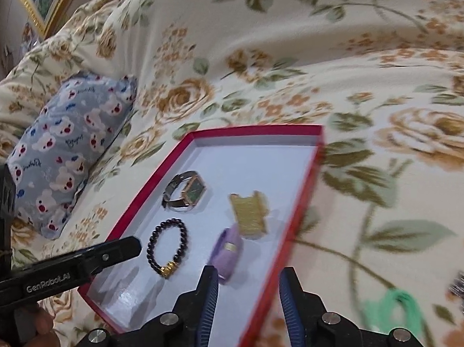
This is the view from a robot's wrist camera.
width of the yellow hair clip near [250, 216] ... 3.3 centimeters
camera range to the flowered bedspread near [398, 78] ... 28.8 centimeters
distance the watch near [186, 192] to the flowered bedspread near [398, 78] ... 36.6 centimeters
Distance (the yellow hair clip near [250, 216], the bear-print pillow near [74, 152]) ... 59.2 centimeters
